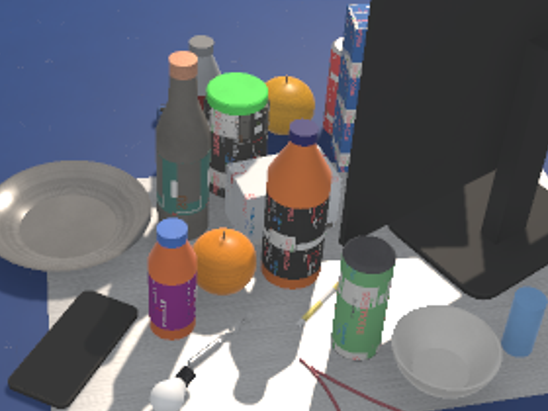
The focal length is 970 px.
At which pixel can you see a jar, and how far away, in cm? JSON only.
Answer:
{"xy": [235, 124], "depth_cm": 111.8}

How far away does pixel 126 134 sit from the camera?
4.230 ft

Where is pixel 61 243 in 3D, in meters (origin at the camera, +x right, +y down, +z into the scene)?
(-0.240, 0.042, 1.120)

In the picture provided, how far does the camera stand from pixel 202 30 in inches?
59.12

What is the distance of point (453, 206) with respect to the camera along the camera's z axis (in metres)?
1.199

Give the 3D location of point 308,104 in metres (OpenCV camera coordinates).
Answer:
(0.045, -0.133, 1.269)

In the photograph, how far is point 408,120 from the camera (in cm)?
93.5

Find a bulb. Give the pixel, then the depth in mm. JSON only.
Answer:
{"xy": [171, 392], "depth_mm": 938}

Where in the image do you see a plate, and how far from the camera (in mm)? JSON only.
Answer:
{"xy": [65, 216], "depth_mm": 1155}

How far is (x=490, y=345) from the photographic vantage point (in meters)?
1.001

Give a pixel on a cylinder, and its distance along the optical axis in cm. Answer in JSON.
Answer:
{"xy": [523, 321], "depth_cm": 99.9}

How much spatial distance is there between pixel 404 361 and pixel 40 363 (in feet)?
1.195

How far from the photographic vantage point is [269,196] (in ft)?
3.374

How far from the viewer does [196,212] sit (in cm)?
111.8

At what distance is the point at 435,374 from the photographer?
1.004 metres
